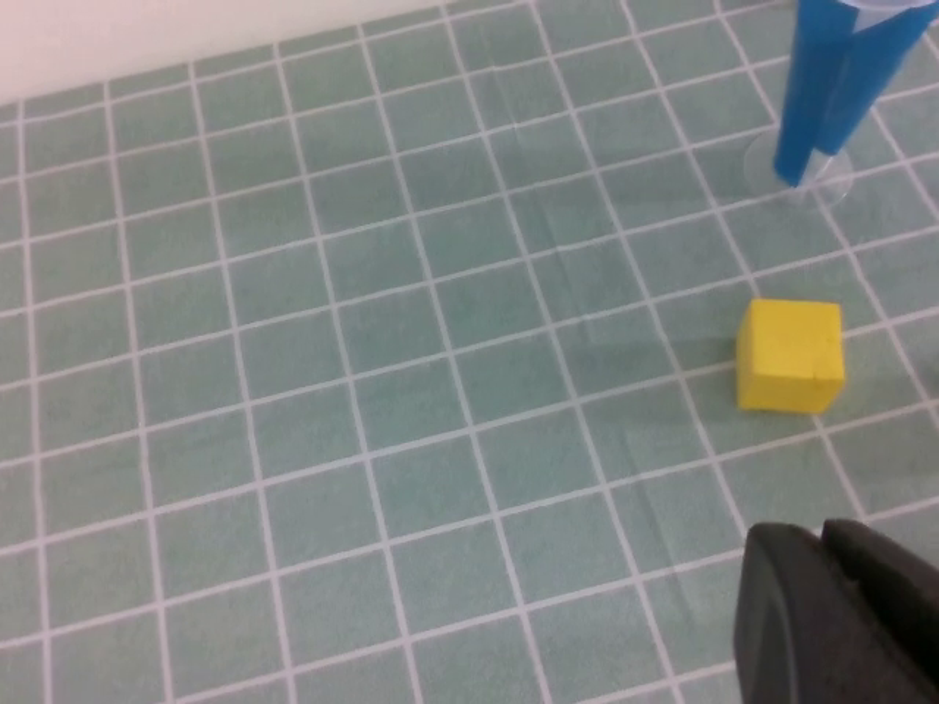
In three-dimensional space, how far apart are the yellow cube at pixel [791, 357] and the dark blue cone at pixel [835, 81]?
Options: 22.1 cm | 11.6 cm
11.6 cm
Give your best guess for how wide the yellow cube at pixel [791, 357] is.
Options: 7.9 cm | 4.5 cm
4.5 cm
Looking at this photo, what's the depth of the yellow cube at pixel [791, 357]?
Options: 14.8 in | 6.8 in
14.8 in
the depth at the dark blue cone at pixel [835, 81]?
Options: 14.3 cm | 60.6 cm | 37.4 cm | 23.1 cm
37.4 cm
